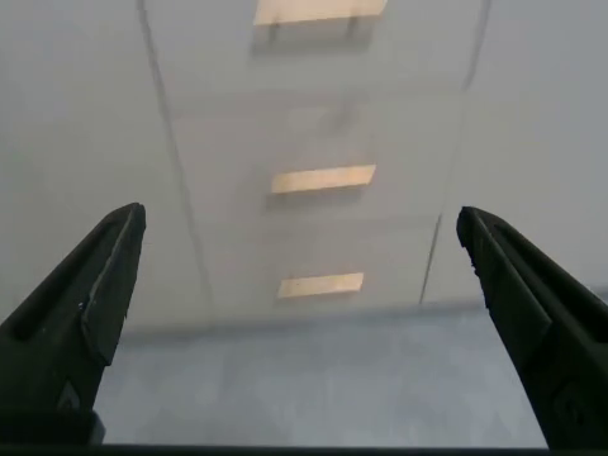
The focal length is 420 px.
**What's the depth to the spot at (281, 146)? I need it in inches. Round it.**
24 inches

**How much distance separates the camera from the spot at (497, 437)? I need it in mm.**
725 millimetres

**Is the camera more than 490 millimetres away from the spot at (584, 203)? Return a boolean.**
true

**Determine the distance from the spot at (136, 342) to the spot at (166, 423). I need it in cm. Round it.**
21 centimetres

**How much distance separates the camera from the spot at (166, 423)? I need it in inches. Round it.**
30 inches

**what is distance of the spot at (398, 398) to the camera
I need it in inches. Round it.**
30 inches

